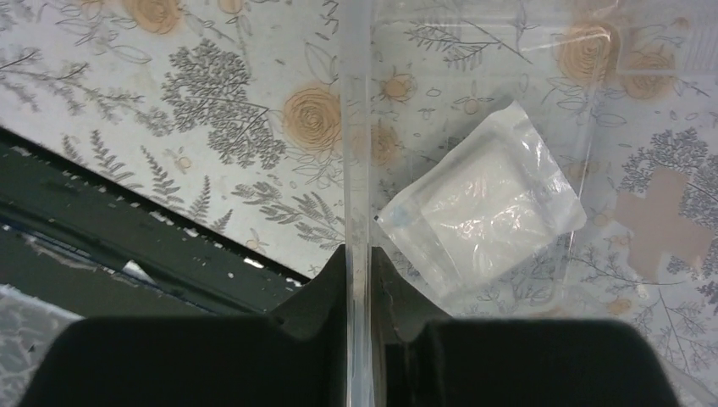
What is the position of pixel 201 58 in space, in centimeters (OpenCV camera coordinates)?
(-9.3, -8.7, 21.1)

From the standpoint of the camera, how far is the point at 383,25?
8.10 inches

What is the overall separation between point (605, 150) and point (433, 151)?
0.379ft

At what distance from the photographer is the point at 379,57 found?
213 millimetres

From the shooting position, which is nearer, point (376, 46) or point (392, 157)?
point (376, 46)

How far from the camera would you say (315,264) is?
0.912ft

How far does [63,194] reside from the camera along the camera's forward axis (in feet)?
0.809

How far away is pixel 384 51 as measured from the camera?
21.2 cm

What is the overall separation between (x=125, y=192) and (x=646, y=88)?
1.130 feet

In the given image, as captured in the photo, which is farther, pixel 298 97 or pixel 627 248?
pixel 627 248

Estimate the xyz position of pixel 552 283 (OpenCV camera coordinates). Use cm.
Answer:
(15.2, 6.1, 29.1)

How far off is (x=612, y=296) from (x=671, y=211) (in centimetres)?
8.1

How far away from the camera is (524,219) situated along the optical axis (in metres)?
0.224

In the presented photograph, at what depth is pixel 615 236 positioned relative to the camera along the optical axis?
0.895 ft

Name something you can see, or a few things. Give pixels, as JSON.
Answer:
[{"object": "sachet", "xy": [483, 207]}]

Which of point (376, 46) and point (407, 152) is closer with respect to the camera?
point (376, 46)

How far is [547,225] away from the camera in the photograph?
227mm
